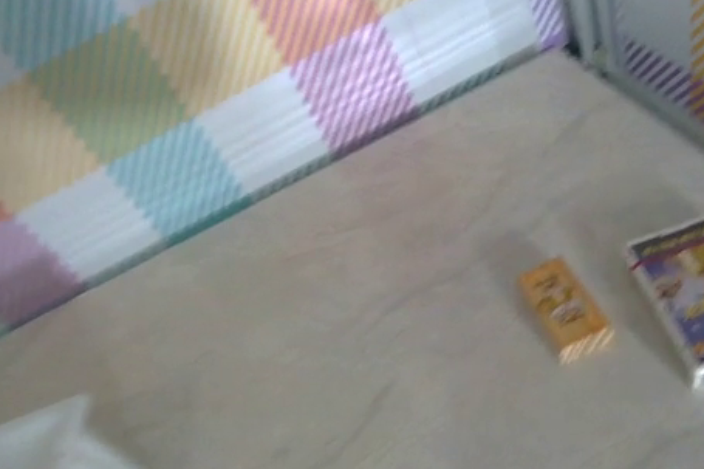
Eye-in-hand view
Is the width of the small orange box located at column 567, row 307 smaller than 70 millimetres?
Answer:
yes
Which way must the small orange box located at column 567, row 307 move to be centred horizontally in the photo, right or left?
Answer:
left
